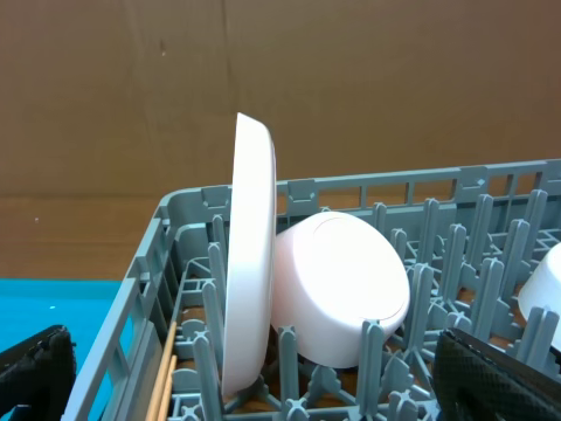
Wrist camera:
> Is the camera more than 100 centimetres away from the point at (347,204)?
No
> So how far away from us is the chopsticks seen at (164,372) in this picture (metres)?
0.283 metres
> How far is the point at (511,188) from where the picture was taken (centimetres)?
42.2 centimetres
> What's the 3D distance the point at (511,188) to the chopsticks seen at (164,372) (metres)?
0.391 metres
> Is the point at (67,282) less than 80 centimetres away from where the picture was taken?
Yes
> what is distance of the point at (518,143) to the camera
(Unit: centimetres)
56.3 centimetres
